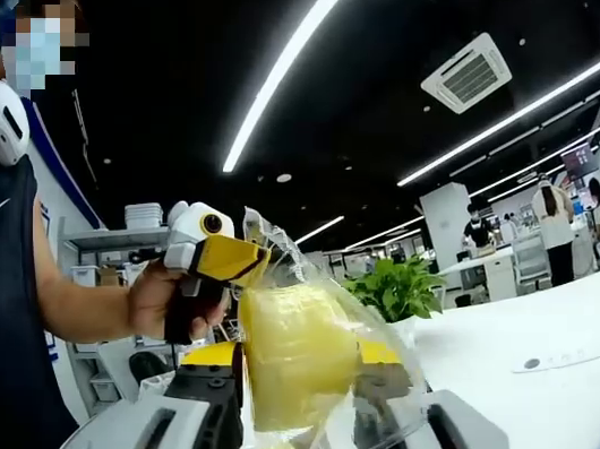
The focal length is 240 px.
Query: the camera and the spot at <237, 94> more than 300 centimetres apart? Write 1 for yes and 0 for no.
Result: 0
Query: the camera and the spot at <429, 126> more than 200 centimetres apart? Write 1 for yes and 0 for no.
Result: 1
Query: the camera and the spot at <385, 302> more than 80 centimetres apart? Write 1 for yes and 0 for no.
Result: 0
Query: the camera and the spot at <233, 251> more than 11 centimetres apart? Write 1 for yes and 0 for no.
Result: 1
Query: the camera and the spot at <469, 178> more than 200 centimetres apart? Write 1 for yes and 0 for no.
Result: 1
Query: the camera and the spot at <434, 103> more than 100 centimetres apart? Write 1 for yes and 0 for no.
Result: 1
